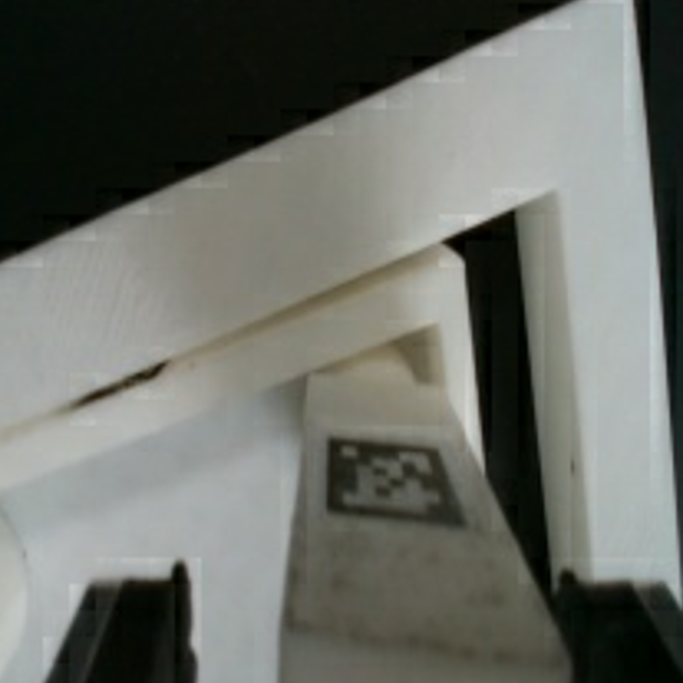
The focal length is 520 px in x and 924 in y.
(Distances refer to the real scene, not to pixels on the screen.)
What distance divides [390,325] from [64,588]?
10.6 cm

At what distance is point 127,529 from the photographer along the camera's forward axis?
0.485 feet

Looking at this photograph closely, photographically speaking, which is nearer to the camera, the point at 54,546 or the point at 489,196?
the point at 489,196

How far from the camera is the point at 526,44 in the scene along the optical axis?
4.26 inches

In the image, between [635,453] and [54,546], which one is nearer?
[635,453]

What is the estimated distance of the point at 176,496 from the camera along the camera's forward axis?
147 mm

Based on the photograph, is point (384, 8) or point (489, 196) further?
point (384, 8)

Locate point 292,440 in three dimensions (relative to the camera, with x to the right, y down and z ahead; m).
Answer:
(-0.014, 0.016, 0.145)

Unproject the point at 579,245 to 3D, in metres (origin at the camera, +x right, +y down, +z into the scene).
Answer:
(0.051, -0.012, 0.112)

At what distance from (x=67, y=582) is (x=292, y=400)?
0.072 m

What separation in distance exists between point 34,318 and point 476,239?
10.7 cm

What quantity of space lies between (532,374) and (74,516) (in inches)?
5.07

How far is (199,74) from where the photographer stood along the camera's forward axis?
0.135 meters

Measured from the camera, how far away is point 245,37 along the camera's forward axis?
134 mm

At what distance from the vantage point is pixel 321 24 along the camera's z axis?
133 mm

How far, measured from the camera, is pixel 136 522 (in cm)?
14.7

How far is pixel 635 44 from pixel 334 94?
6.8cm

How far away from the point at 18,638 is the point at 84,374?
66mm

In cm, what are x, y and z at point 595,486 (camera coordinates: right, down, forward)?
(5.8, 1.9, 12.0)

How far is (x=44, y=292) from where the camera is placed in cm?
11.5

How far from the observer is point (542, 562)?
0.488 feet
